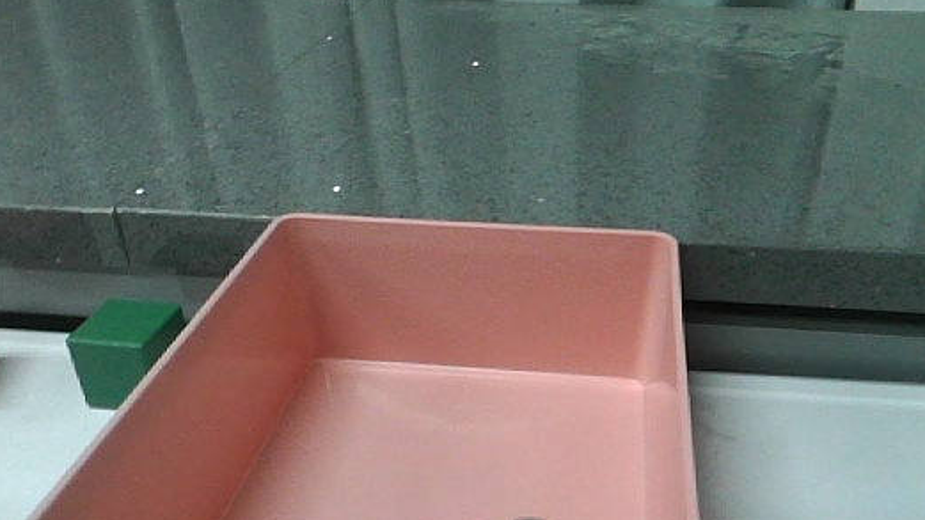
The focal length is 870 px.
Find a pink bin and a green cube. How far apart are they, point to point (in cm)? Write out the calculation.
Pink bin: at (387, 387), depth ≈ 54.5 cm
Green cube: at (119, 343), depth ≈ 51.0 cm
Difference across the image ≈ 15.3 cm
Depth difference = 54.5 − 51.0 = 3.5 cm
Total distance = √(difference across the image² + depth difference²) = √(15.3² + 3.5²) = 15.7 cm
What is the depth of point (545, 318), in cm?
53.4
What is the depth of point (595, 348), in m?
0.542
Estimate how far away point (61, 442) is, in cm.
51.3
